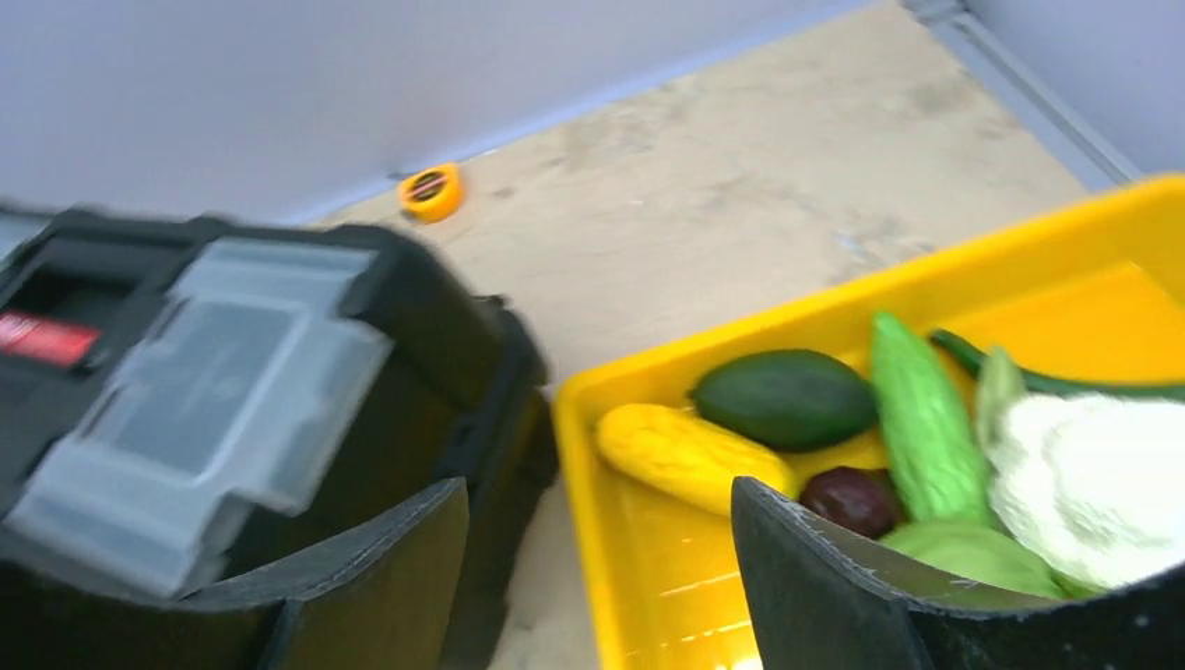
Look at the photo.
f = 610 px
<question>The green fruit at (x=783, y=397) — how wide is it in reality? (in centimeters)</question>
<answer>Somewhere near 5.6 centimeters.</answer>
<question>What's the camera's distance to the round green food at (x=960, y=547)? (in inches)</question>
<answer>About 9.4 inches from the camera.</answer>
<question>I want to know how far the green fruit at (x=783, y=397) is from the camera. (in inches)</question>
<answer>Maybe 13.0 inches.</answer>
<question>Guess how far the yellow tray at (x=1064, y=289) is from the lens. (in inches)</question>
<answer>It's 14.3 inches away.</answer>
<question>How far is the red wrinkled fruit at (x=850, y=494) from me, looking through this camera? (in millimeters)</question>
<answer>The red wrinkled fruit at (x=850, y=494) sits about 301 millimeters away.</answer>
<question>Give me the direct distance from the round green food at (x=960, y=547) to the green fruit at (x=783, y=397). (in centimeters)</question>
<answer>roughly 11.4 centimeters</answer>
